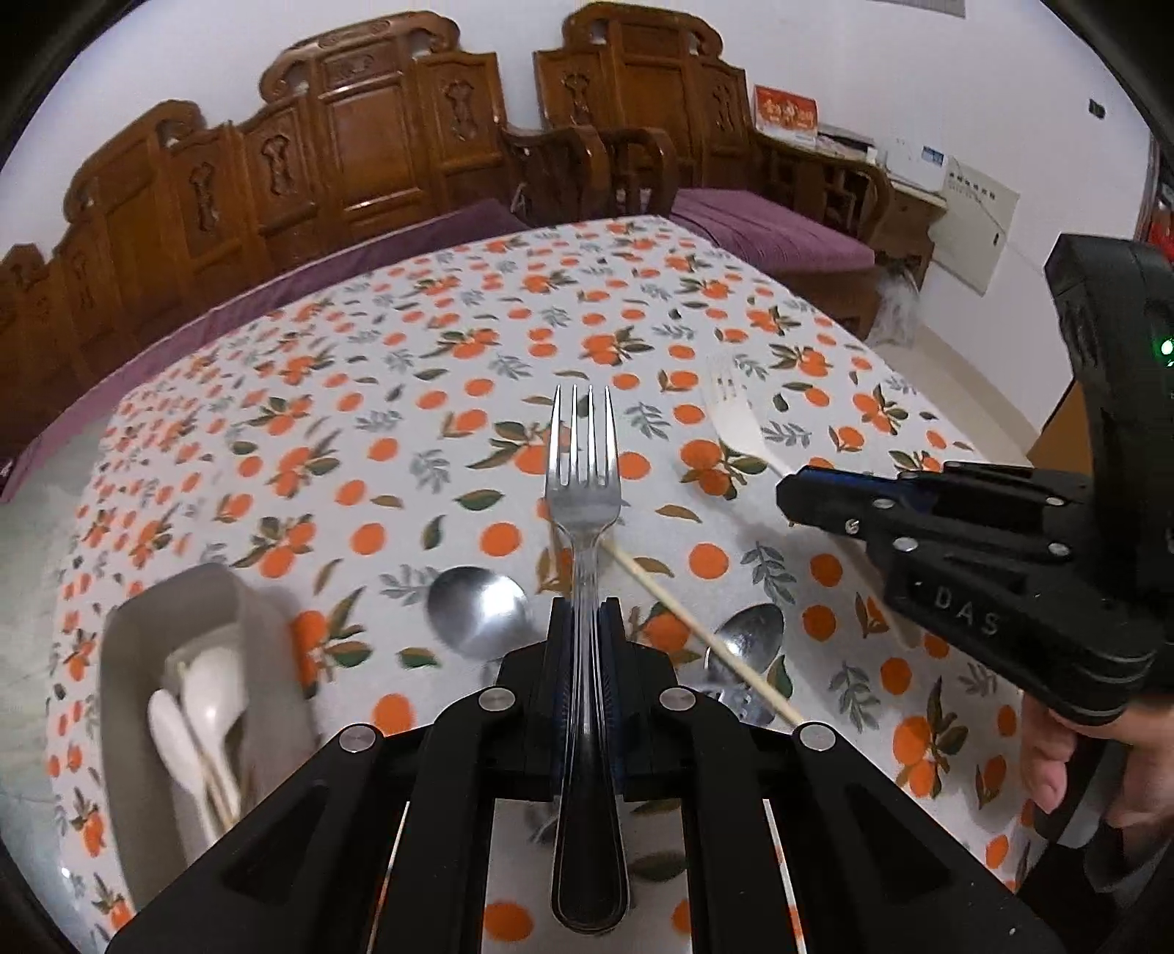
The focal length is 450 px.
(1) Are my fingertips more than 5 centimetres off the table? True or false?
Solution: true
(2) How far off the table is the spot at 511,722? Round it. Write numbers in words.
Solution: eleven centimetres
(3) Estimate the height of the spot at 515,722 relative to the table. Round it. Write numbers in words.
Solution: eleven centimetres
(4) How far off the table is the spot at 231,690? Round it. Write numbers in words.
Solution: two centimetres
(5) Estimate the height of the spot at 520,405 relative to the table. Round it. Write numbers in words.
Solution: zero centimetres
